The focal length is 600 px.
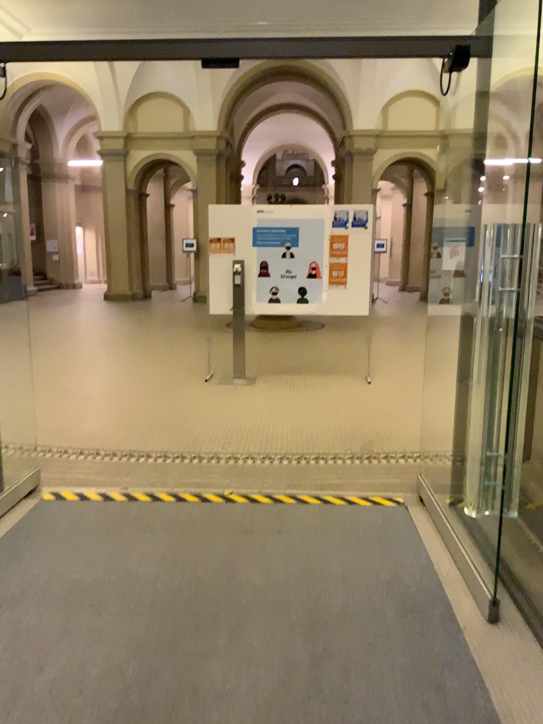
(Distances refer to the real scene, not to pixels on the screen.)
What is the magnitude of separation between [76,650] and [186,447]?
2.34 metres

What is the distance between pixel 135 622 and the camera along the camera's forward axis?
2344mm

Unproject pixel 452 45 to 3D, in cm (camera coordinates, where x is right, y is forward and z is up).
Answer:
(92, 304, 156)

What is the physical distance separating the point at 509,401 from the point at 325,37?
6.69 feet

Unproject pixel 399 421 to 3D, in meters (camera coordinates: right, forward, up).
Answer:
(1.07, 4.99, -0.56)

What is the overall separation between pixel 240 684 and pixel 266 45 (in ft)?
9.42

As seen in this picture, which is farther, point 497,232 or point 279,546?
point 279,546

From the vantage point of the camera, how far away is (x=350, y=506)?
3453 mm

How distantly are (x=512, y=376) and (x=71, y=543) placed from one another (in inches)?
87.2

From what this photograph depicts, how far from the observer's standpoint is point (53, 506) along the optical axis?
342 centimetres

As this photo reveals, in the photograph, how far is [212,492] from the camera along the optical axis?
12.0 feet

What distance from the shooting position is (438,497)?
3.53 meters

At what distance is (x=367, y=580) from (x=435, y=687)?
691 mm

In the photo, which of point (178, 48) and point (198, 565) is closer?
point (198, 565)

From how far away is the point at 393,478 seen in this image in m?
3.88

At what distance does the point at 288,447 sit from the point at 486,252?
8.56ft

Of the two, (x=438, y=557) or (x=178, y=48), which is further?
(x=178, y=48)

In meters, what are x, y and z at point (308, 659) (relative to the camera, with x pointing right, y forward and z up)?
(0.13, 2.13, -1.08)

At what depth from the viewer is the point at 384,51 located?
3045 millimetres

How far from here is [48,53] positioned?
311 centimetres

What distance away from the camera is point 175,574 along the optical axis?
2.71 m

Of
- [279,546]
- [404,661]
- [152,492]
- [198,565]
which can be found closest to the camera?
[404,661]

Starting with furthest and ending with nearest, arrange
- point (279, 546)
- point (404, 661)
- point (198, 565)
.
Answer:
1. point (279, 546)
2. point (198, 565)
3. point (404, 661)
